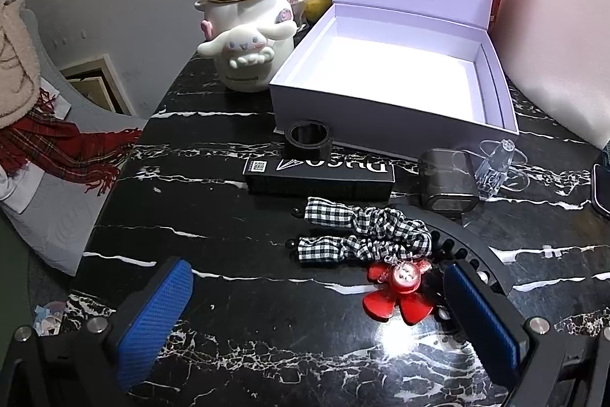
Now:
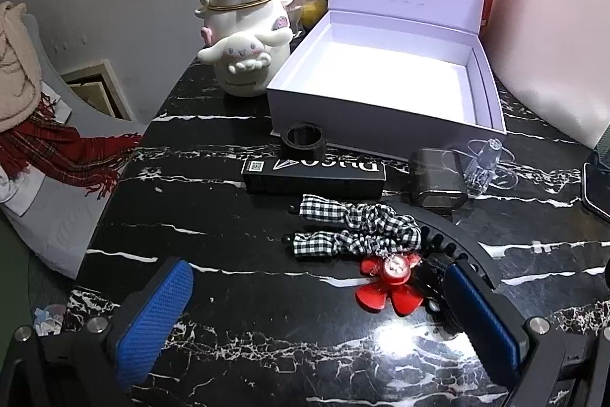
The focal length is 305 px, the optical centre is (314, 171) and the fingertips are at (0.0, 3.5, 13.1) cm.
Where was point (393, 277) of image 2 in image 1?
[403, 286]
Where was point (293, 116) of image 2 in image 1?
[297, 113]
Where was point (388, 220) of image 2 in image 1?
[398, 225]
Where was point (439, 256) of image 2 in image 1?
[449, 262]
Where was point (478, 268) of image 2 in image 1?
[489, 275]
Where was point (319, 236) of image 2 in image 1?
[325, 241]
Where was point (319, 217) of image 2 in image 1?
[325, 221]
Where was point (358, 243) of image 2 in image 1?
[365, 249]
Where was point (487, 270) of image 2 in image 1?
[498, 277]
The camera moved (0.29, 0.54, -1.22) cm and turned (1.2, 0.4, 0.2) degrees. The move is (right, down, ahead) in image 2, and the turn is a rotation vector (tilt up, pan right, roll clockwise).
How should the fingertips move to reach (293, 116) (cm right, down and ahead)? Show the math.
Same point in image 1: (297, 113)
Lens distortion: small
Without the rotation = (297, 113) rotated by (-1.2, -0.4, -0.2) degrees = (295, 120)
Shift in y = 120 − 116 = 4 px, too small to triangulate
Depth ≈ 29.0 cm
Right of the camera = (x − centre x) × depth / focal length = (293 − 314) × 29.0 / 305 = -2.0 cm
Down from the camera = (y − centre y) × depth / focal length = (116 − 171) × 29.0 / 305 = -5.2 cm
From the fingertips = (right, down, depth) − fingertips = (-2.0, -5.2, 29.0) − (0.0, 3.5, 13.1) = (-2.0, -8.7, 15.9) cm
Would the fingertips close on that exact spot? no
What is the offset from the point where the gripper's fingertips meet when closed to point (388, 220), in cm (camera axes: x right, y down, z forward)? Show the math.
Same point in image 1: (398, 225)
Lens distortion: small
Without the rotation = (398, 225) rotated by (-1.2, -0.4, -0.2) degrees = (396, 231)
Shift in y = 231 − 220 = 11 px
Pixels from centre = 231 − 171 = 60 px
Depth = (focal length × move down − pixels from centre × move ahead) / shift = (305 × 0.54 − 60 × (-1.22)) / 11 = (164.7 − (-73.2)) / 11 = 237.9 / 11 = 21.6 cm
Right of the camera ≈ 5.4 cm
Down from the camera ≈ 3.6 cm
From the fingertips = (right, down, depth) − fingertips = (5.4, 3.6, 21.6) − (0.0, 3.5, 13.1) = (5.4, 0.1, 8.5) cm
Would the fingertips close on that exact spot? no
